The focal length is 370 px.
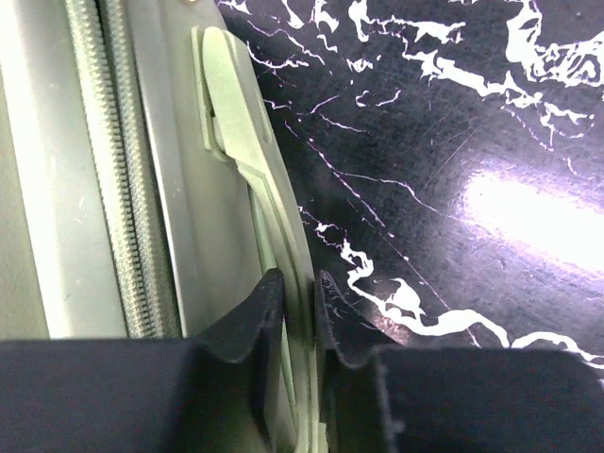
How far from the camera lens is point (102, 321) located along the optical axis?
96mm

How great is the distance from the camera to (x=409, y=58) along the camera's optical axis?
18.3 cm

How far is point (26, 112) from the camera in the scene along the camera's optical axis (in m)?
0.084

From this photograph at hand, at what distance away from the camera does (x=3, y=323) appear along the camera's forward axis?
0.273ft

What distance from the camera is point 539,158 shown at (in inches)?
6.71

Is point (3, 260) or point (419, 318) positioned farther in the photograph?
point (419, 318)

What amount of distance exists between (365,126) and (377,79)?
24mm

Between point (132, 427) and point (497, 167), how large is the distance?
0.188 meters

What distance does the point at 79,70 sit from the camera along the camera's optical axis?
9.3 centimetres

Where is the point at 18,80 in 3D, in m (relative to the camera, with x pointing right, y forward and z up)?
(-0.065, 0.083, 0.034)

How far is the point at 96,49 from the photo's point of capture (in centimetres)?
9.4

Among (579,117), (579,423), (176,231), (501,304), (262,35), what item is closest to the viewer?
(579,423)

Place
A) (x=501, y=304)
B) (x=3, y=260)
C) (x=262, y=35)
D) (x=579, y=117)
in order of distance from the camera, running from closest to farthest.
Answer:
1. (x=3, y=260)
2. (x=579, y=117)
3. (x=501, y=304)
4. (x=262, y=35)

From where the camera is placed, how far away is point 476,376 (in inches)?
1.25

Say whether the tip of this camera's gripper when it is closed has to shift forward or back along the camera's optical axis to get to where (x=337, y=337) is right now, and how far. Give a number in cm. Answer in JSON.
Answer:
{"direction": "back", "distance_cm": 7.0}

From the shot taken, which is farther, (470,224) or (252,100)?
(470,224)

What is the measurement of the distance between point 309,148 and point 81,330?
0.481 feet

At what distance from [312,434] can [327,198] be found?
0.383 feet

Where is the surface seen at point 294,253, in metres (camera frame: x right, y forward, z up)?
(-0.003, 0.137, -0.009)

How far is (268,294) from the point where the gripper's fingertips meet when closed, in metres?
0.040

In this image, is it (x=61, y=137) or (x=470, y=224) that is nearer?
(x=61, y=137)

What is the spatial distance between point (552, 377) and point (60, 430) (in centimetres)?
4.1

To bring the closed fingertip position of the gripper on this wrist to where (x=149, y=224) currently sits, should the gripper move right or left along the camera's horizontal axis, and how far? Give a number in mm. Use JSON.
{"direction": "left", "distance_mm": 41}

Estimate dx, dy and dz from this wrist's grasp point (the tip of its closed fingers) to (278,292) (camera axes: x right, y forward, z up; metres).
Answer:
(-0.006, -0.034, 0.000)

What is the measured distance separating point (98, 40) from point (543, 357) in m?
0.114

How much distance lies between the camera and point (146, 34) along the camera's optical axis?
10.4 cm

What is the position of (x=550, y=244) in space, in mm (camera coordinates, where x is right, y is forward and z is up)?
(118, 174, -7)
